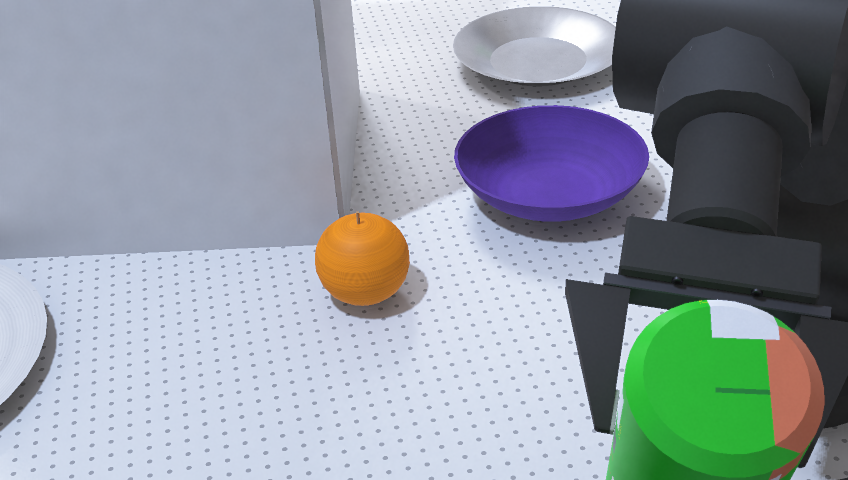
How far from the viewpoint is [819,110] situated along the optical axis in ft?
1.76

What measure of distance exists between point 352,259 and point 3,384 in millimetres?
263

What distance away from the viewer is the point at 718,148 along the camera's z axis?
514 mm

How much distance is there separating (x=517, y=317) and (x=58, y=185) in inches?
15.05

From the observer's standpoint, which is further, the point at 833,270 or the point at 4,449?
the point at 4,449

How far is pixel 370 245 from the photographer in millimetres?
833

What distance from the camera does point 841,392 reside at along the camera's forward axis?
2.378 feet

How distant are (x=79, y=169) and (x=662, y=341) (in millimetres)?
616

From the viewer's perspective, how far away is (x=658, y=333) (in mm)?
407

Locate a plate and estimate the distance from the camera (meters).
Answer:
(536, 45), 1.209 meters

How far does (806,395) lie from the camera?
390 mm

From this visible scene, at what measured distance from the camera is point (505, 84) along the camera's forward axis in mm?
1151

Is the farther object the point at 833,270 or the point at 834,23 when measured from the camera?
the point at 833,270

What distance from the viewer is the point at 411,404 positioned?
0.78 m

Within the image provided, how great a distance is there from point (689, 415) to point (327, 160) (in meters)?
0.55

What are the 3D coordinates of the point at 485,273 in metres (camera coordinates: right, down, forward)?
(0.049, 0.027, 0.898)

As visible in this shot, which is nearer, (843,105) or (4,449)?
(843,105)

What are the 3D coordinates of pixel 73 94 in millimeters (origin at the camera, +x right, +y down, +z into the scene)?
(-267, -111, 857)
